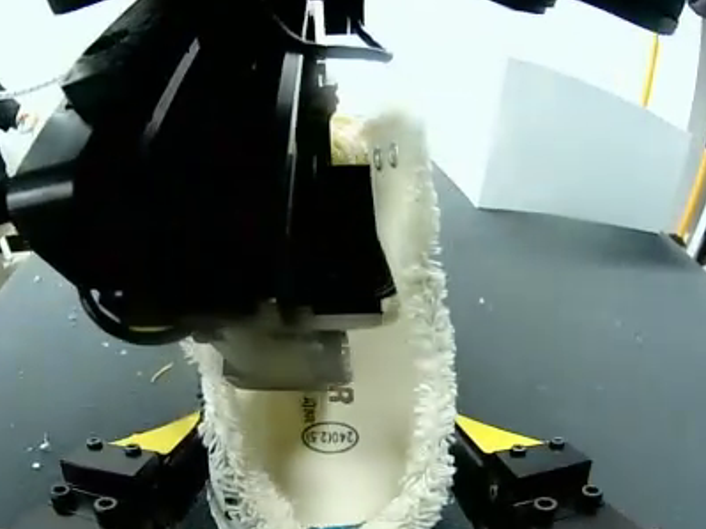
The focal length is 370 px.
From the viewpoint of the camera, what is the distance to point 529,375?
6.35 inches

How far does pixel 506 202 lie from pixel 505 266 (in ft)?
0.346

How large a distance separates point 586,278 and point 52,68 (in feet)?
5.750

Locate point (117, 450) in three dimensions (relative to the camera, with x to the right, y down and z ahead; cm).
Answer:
(-5.5, 4.3, 6.6)

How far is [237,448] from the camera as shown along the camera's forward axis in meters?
0.082

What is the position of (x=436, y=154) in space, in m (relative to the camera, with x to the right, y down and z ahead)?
(0.098, -0.130, 0.420)

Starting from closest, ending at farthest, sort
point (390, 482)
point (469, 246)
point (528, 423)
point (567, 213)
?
point (390, 482)
point (528, 423)
point (469, 246)
point (567, 213)

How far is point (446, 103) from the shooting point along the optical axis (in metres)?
0.377

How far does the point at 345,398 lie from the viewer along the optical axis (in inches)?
4.27

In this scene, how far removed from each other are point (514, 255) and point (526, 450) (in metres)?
0.205

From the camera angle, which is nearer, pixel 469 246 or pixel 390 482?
pixel 390 482

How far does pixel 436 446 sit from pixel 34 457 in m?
0.151

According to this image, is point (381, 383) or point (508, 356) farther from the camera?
point (508, 356)

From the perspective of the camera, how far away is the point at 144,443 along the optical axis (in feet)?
0.249

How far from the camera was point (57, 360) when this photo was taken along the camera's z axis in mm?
136

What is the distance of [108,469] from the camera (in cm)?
5.6

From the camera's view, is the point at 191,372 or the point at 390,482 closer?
the point at 390,482

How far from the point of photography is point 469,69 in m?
0.314

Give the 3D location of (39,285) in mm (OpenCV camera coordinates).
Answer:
(-202, 9, 179)

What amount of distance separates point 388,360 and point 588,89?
31.9 centimetres

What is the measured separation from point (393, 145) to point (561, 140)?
26.7cm

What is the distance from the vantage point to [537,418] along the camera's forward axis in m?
0.140

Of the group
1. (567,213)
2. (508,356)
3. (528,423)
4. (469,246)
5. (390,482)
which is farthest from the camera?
(567,213)
